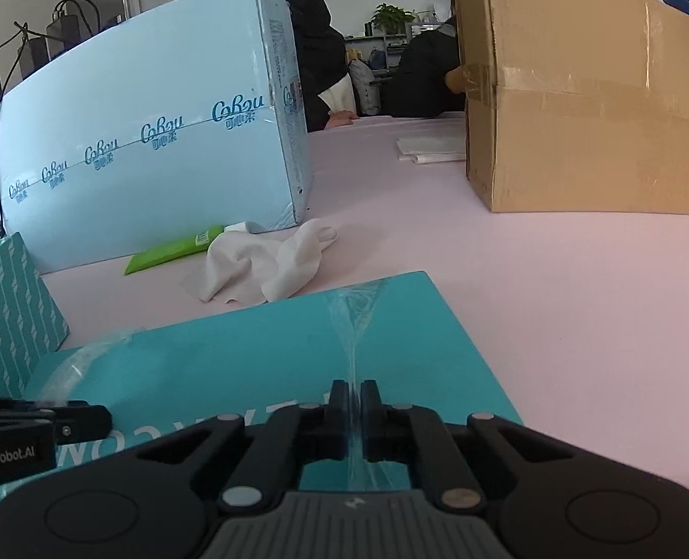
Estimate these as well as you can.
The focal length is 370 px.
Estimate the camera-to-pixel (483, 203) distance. Approximately 0.401 m.
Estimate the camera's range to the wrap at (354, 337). Its depth is about 0.184 m.
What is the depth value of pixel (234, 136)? 0.337 m.
